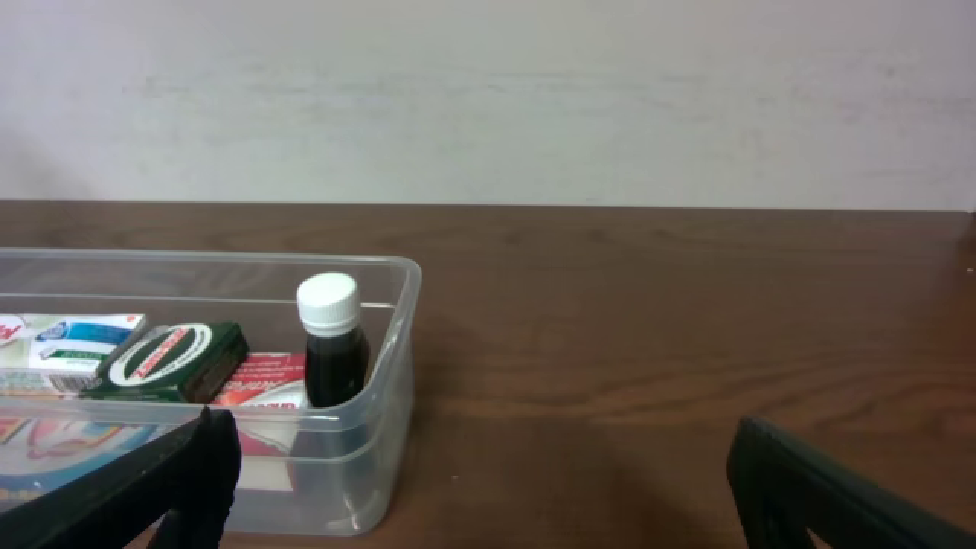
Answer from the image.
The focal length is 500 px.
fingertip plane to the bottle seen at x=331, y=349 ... 13.3cm
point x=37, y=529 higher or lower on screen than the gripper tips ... Lower
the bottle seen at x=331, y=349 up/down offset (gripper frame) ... Down: 6.4cm
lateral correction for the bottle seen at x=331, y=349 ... Left
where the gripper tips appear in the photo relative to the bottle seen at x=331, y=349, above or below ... Below
